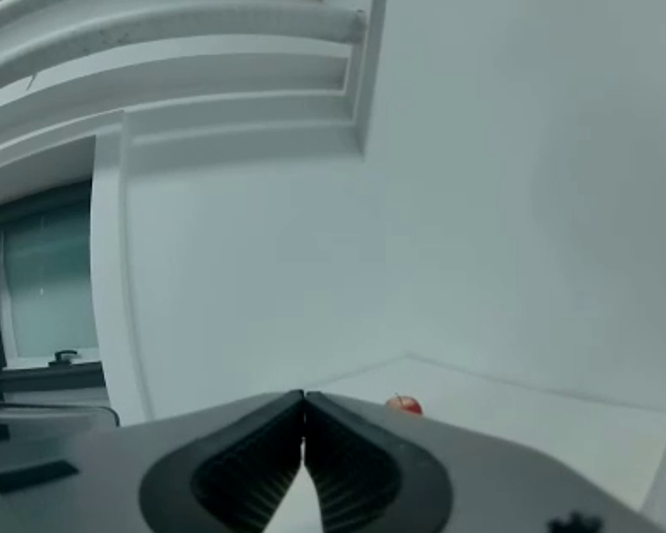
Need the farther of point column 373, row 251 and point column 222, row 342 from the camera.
point column 373, row 251
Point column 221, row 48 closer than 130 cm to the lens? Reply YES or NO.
YES
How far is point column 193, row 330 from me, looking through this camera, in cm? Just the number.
72.4
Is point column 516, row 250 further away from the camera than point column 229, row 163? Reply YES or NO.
NO
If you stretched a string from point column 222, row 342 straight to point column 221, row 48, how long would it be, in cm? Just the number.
107.4
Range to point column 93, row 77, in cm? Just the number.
58.7
